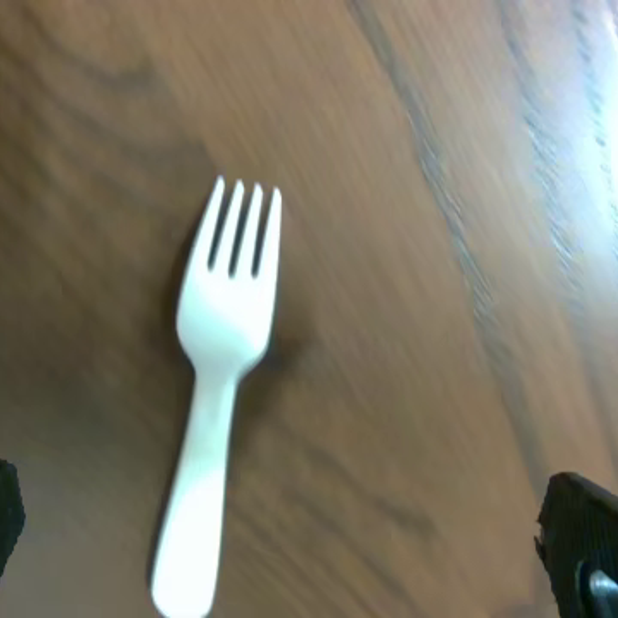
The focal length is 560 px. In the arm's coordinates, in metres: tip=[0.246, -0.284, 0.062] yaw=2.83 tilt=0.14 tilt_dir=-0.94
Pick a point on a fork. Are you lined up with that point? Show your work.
Fork: pixel (230, 285)
Spot straight below the gripper: (307, 335)
Error right in the image ≈ -0.020 m
Error up in the image ≈ 0.018 m
Image right, in the arm's axes = (cos(yaw), sin(yaw)) = (cos(2.83), sin(2.83)) = (-0.952, 0.307)
Image up, in the arm's axes = (-sin(yaw), cos(yaw)) = (-0.307, -0.952)
Move = error right * image right + error up * image up = -0.020 * (-0.952, 0.307) + 0.018 * (-0.307, -0.952) = (0.014, -0.023) m
New position = tip + move = (0.246, -0.284) + (0.014, -0.023) = (0.260, -0.307) m
Distance to move = sqrt(0.014^2 + (-0.023)^2) = 0.027 m
Lined up (within 0.02 m)? 0.027 >= 0.02, so no
